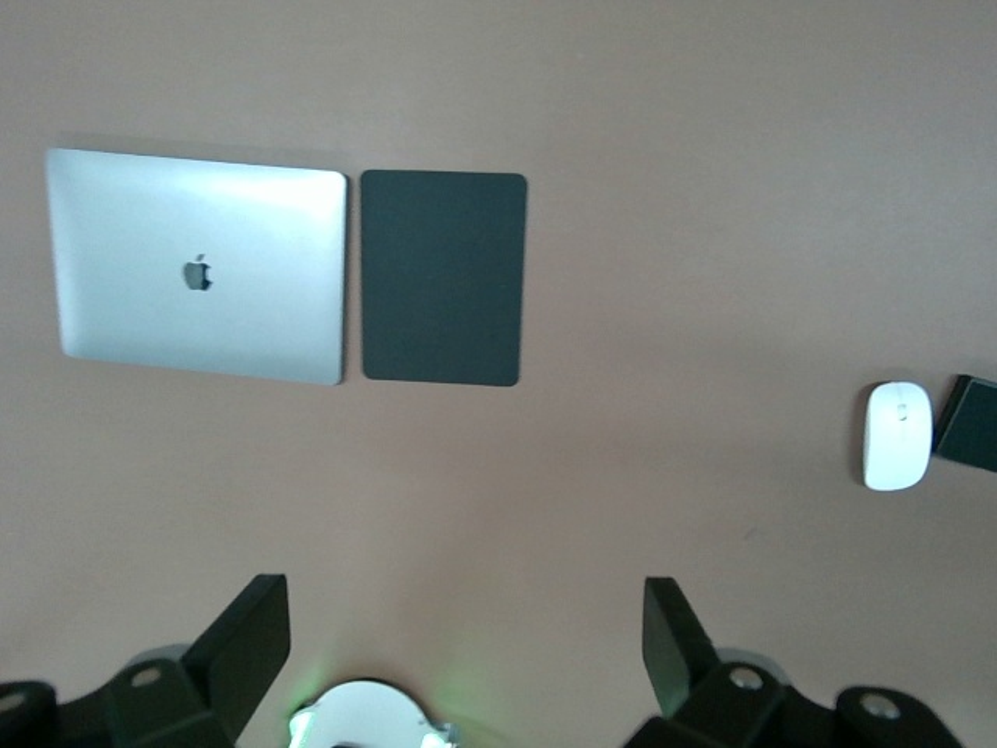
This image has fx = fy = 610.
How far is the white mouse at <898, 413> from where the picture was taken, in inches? 22.8 in
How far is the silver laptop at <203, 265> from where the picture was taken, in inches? 23.9 in
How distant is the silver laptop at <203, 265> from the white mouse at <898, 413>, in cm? 70.1 cm
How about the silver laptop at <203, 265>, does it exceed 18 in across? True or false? False
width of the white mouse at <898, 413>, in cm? 6.0 cm
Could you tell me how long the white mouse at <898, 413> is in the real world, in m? 0.108 m
